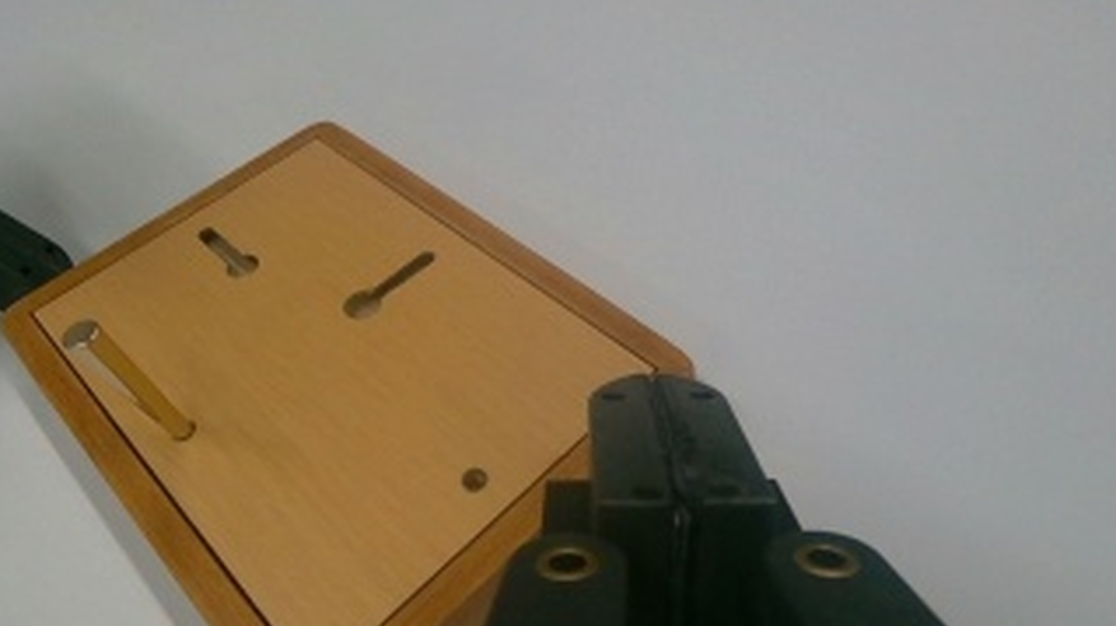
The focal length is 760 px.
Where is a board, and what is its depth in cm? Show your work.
Location: (320, 396)
Endpoints: (147, 538), (547, 262)
Span in pixels = √((547 - 147)² + (538 - 262)²) = 486 px
Real span ≈ 12.0 cm
Depth = focal length × real span / span in pixels = 760 × 12.0 / 486 = 18.8 cm
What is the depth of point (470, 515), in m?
0.169
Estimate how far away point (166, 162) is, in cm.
29.4
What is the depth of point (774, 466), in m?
0.195
